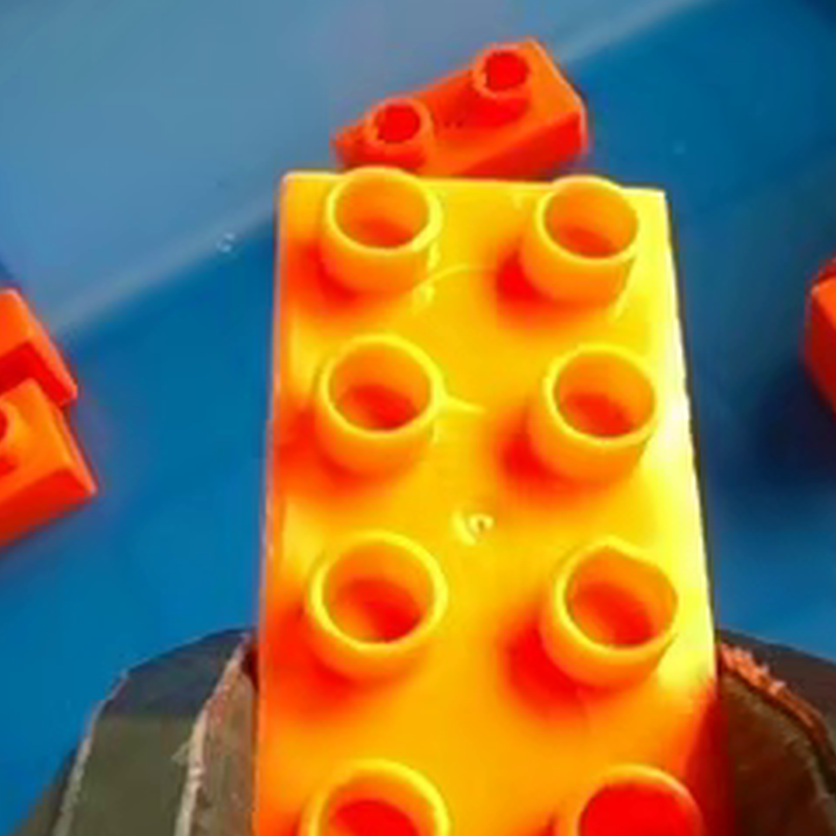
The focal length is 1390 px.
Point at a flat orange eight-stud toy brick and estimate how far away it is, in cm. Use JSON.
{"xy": [491, 571], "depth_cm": 9.4}
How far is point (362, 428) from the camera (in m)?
0.099
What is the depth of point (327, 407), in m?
0.097
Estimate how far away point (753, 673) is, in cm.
8.8
